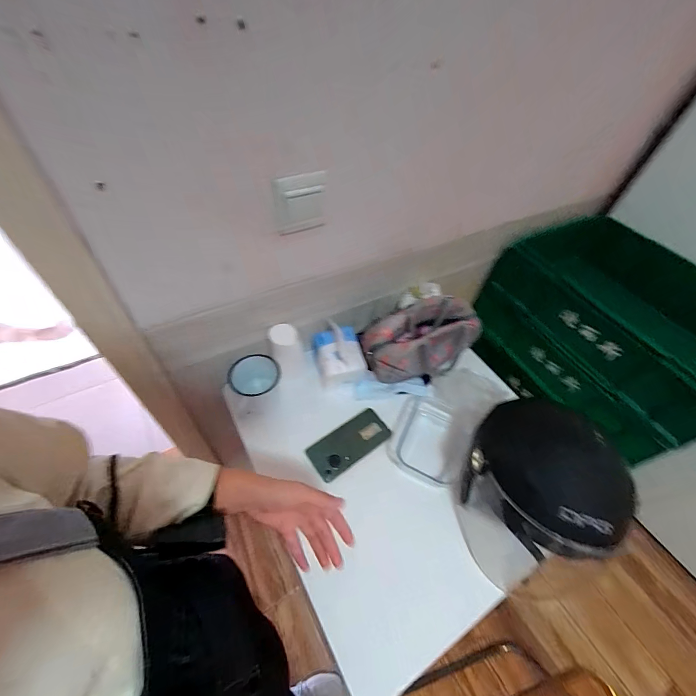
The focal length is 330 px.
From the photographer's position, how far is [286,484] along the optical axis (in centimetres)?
42.1

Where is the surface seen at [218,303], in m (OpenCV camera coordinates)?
(-0.218, -0.075, 0.560)

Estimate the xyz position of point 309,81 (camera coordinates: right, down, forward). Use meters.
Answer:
(-0.034, -0.235, 0.295)

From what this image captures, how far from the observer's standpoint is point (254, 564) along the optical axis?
1113 millimetres

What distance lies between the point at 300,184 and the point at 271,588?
3.913 ft

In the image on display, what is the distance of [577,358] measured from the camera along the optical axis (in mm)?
846

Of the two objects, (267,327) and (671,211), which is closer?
(267,327)

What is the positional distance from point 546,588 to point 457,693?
453 mm

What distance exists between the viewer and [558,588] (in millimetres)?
1215

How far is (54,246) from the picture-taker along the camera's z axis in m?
0.382

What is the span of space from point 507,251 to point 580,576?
121.2cm

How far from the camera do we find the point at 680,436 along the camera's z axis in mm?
709

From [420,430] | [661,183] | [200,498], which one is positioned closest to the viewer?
[200,498]

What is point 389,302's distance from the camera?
852 millimetres

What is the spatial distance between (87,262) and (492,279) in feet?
3.100

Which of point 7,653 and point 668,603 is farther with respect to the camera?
point 668,603

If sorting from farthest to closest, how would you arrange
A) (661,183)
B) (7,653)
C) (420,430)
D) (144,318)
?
1. (661,183)
2. (420,430)
3. (144,318)
4. (7,653)

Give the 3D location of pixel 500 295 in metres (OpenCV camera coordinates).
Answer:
(0.436, -0.150, 0.949)

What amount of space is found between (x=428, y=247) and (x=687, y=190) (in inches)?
30.28

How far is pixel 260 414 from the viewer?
68.8 cm

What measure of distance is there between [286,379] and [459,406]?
0.374 m

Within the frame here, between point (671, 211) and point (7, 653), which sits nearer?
point (7, 653)

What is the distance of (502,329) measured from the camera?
38.68 inches
